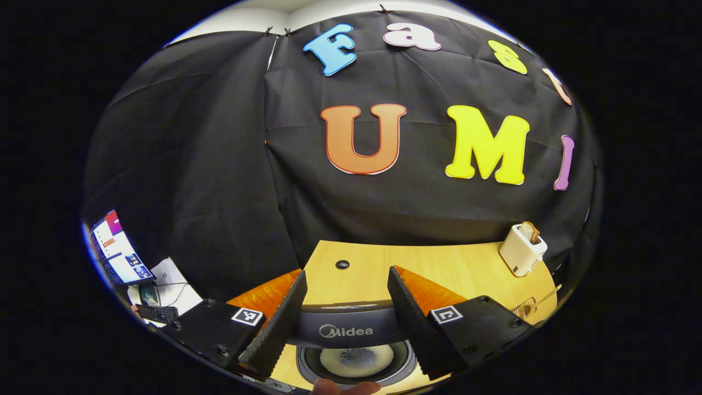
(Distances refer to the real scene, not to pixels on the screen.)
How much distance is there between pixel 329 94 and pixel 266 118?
31.4 cm

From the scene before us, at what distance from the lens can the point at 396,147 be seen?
549 millimetres

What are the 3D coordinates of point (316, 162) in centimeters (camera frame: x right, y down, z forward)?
(-13.3, -16.4, 66.0)

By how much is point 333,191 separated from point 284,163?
0.26 meters

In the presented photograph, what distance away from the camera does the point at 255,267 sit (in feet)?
2.50

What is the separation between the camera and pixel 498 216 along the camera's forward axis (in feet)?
1.57

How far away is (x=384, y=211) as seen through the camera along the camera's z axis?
634 mm

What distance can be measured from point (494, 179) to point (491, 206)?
0.381 ft

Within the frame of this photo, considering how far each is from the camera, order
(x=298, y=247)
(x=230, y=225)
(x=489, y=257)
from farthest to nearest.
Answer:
(x=298, y=247) → (x=230, y=225) → (x=489, y=257)

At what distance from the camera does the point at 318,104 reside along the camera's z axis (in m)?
0.60

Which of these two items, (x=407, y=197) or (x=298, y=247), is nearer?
(x=407, y=197)

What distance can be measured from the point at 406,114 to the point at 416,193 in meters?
0.31

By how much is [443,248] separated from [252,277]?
0.95m

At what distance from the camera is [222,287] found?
0.60 m

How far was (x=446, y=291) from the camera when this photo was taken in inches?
3.52

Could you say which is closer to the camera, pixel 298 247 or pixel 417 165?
pixel 417 165

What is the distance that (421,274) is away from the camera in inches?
19.99

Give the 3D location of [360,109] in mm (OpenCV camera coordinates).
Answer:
(38, -362, 548)

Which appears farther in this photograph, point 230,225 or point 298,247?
point 298,247

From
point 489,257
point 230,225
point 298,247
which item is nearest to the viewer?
point 489,257

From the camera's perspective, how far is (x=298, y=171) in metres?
0.69

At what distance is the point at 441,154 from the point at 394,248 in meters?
0.44

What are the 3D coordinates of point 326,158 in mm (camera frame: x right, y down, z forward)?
(-92, -177, 647)
